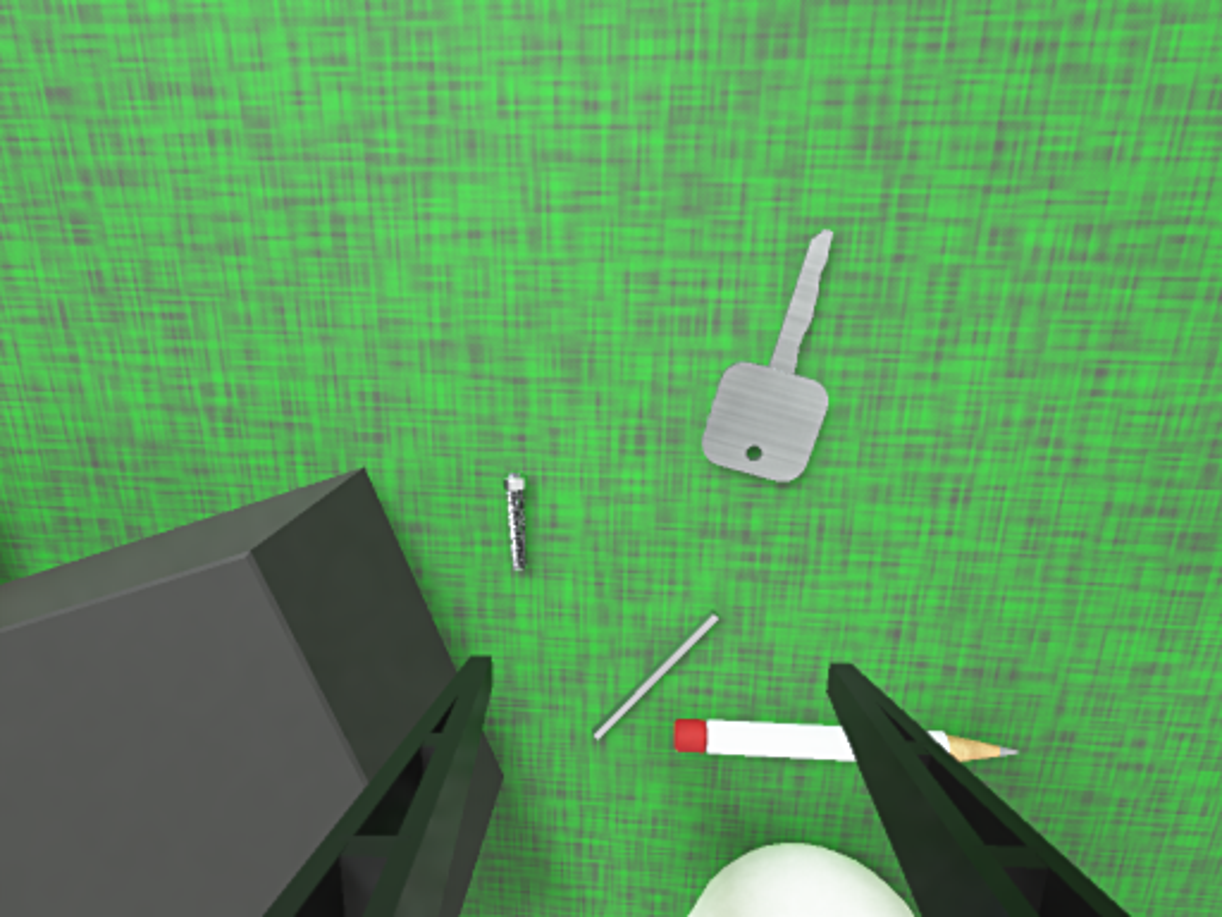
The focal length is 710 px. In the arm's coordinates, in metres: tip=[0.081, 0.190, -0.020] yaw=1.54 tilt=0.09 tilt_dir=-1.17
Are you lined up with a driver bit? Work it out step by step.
Driver bit: pixel (655, 674)
Going straight down, the gripper lands at: (664, 526)
Gap right in the picture ≈ -0.001 m
Gap up in the picture ≈ -0.042 m
Picture right, in the arm's axes = (cos(yaw), sin(yaw)) = (cos(1.54), sin(1.54)) = (0.031, 1.000)
Picture up, in the arm's axes = (-sin(yaw), cos(yaw)) = (-1.000, 0.031)
Move = gap right · picture right + gap up · picture up = -0.001 · (0.031, 1.000) + (-0.042) · (-1.000, 0.031) = (0.042, -0.002) m
New position = tip + move = (0.081, 0.190) + (0.042, -0.002) = (0.123, 0.188) m
Length of the move = √(0.042² + (-0.002)²) = 0.042 m
Lined up (within 0.02 m)? 0.042 ≥ 0.02, so no
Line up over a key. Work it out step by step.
Key: pixel (772, 392)
Going straight down, the gripper lands at: (664, 526)
Gap right in the picture ≈ 0.023 m
Gap up in the picture ≈ 0.037 m
Picture right, in the arm's axes = (cos(yaw), sin(yaw)) = (cos(1.54), sin(1.54)) = (0.031, 1.000)
Picture up, in the arm's axes = (-sin(yaw), cos(yaw)) = (-1.000, 0.031)
Move = gap right · picture right + gap up · picture up = 0.023 · (0.031, 1.000) + 0.037 · (-1.000, 0.031) = (-0.036, 0.024) m
New position = tip + move = (0.081, 0.190) + (-0.036, 0.024) = (0.045, 0.214) m
Length of the move = √((-0.036)² + 0.024²) = 0.043 m
Lined up to begin with (within 0.02 m)? 0.043 ≥ 0.02, so no
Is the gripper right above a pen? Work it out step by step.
Pen: pixel (798, 741)
Going straight down, the gripper lands at: (664, 526)
Gap right in the picture ≈ 0.038 m
Gap up in the picture ≈ -0.057 m
Picture right, in the arm's axes = (cos(yaw), sin(yaw)) = (cos(1.54), sin(1.54)) = (0.031, 1.000)
Picture up, in the arm's axes = (-sin(yaw), cos(yaw)) = (-1.000, 0.031)
Move = gap right · picture right + gap up · picture up = 0.038 · (0.031, 1.000) + (-0.057) · (-1.000, 0.031) = (0.058, 0.036) m
New position = tip + move = (0.081, 0.190) + (0.058, 0.036) = (0.139, 0.226) m
Length of the move = √(0.058² + 0.036²) = 0.068 m
Lined up (within 0.02 m)? 0.068 ≥ 0.02, so no
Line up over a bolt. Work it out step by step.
Bolt: pixel (516, 519)
Going straight down, the gripper lands at: (664, 526)
Gap right in the picture ≈ -0.038 m
Gap up in the picture ≈ 0.002 m
Picture right, in the arm's axes = (cos(yaw), sin(yaw)) = (cos(1.54), sin(1.54)) = (0.031, 1.000)
Picture up, in the arm's axes = (-sin(yaw), cos(yaw)) = (-1.000, 0.031)
Move = gap right · picture right + gap up · picture up = -0.038 · (0.031, 1.000) + 0.002 · (-1.000, 0.031) = (-0.003, -0.038) m
New position = tip + move = (0.081, 0.190) + (-0.003, -0.038) = (0.078, 0.152) m
Length of the move = √((-0.003)² + (-0.038)²) = 0.038 m
Lined up to begin with (within 0.02 m)? 0.038 ≥ 0.02, so no
